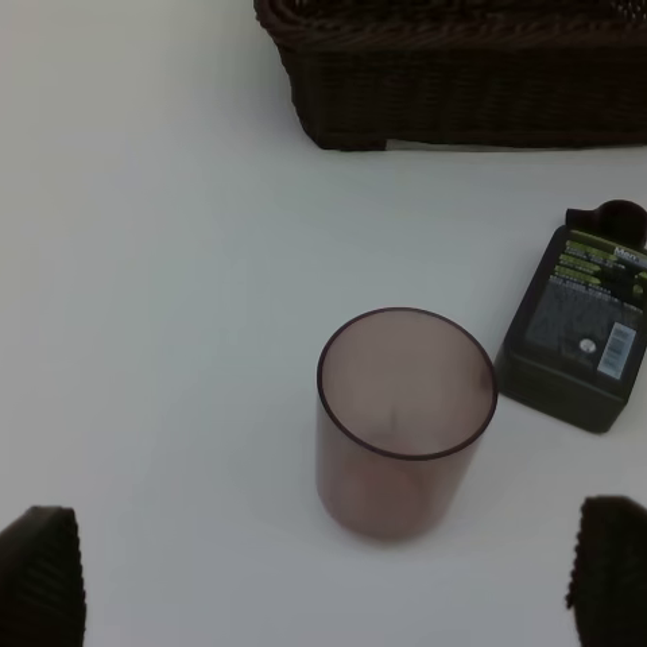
Input: After swapping the cup at [406, 418] with the green bottle at [587, 324], is the cup at [406, 418] on the left or right side of the green bottle at [587, 324], as seen by the camera?
(A) right (B) left
Output: A
Input: To widen the gap between the green bottle at [587, 324] and the cup at [406, 418] by nudging only the cup at [406, 418], which side of the cup at [406, 418] do you touch, left or right, in the camera's view?
(A) right (B) left
Output: A
